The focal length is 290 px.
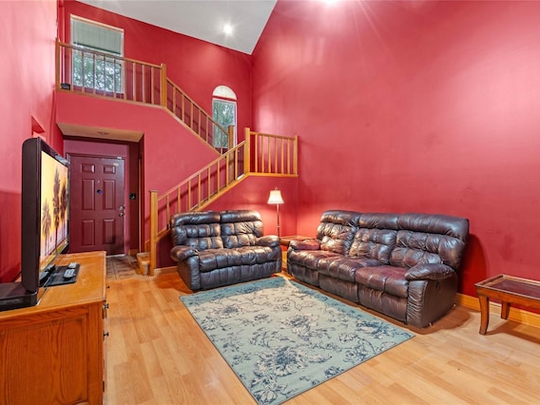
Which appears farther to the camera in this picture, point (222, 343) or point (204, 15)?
point (204, 15)

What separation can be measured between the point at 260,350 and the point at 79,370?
1.21 metres

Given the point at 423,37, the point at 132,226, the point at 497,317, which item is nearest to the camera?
the point at 497,317

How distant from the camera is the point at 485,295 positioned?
2388mm

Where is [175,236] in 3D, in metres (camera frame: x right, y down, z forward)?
(-1.34, 0.48, 4.12)

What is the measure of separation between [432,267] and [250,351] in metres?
1.78

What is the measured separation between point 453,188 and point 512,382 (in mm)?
2021

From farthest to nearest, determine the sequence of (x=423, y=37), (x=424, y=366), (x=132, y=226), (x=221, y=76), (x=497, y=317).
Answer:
(x=221, y=76) → (x=132, y=226) → (x=423, y=37) → (x=497, y=317) → (x=424, y=366)

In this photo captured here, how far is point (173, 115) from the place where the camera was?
524 centimetres

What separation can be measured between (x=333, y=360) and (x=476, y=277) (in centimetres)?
205

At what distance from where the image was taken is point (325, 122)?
5.00 metres

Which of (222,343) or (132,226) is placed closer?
(222,343)

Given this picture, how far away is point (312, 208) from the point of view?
17.4 ft

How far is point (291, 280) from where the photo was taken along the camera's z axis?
405 centimetres

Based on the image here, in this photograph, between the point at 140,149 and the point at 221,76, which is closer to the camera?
the point at 140,149

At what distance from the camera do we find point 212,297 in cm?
342

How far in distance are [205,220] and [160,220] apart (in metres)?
1.11

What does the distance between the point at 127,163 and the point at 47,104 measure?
2.36m

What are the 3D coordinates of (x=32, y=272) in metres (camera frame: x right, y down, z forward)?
(-1.17, 0.35, 1.45)

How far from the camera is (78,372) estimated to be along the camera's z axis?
1508 millimetres

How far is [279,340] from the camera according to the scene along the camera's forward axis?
2.38m

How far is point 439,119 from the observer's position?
334 centimetres

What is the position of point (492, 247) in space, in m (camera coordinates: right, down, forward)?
(2.33, 0.47, 2.90)
